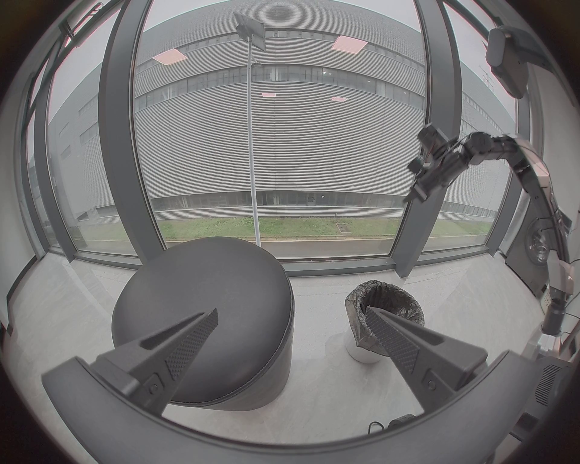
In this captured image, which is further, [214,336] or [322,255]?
[322,255]

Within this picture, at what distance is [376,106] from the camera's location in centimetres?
50.9

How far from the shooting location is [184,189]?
65.8cm

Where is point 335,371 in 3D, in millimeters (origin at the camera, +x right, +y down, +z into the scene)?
(158, 490, 428)

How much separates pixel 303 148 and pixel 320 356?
2.693 feet

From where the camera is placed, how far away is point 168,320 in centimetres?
16.1

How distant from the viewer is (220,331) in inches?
6.26

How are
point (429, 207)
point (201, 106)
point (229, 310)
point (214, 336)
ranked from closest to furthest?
point (214, 336)
point (229, 310)
point (201, 106)
point (429, 207)

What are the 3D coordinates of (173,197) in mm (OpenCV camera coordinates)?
(-594, -180, 671)

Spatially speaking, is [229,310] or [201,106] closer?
[229,310]

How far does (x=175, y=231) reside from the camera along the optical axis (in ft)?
2.51

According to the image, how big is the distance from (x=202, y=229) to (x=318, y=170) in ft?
2.15

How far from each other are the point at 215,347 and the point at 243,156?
660 millimetres

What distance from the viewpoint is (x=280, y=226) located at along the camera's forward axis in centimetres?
78.6

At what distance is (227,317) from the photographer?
0.18m

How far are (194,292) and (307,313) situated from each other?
1.851ft

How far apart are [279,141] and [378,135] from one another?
447 mm

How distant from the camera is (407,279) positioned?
79.4 centimetres

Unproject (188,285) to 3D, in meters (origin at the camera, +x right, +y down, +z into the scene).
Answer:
(-0.160, 0.083, 0.212)

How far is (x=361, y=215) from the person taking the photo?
0.78m

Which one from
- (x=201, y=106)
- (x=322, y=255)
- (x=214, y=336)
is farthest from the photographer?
(x=322, y=255)

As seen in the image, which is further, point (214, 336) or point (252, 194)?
point (252, 194)

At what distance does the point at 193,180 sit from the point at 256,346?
0.74 metres
